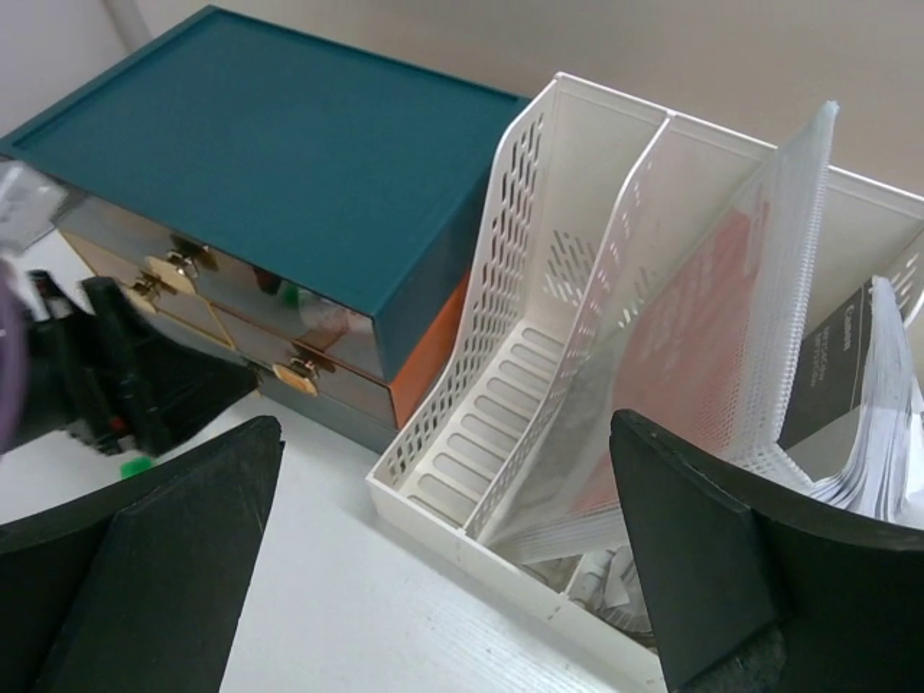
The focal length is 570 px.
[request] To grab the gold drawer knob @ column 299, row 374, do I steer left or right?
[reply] Going by the photo, left.
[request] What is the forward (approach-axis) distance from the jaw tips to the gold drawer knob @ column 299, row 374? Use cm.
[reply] 17.7 centimeters forward.
